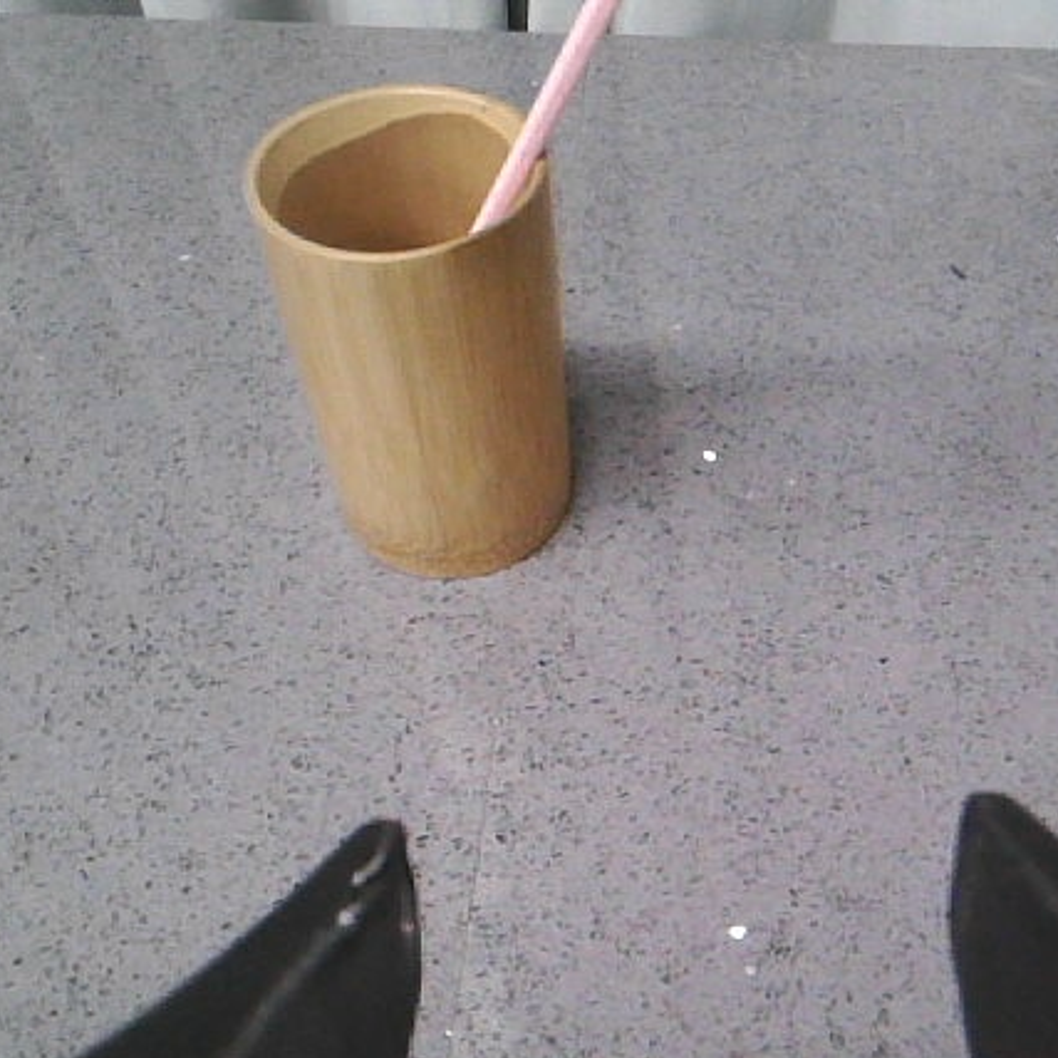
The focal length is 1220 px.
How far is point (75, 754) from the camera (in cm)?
35.8
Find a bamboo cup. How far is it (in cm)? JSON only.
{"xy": [422, 323], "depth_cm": 31.6}
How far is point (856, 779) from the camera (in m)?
0.359
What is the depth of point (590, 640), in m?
0.388
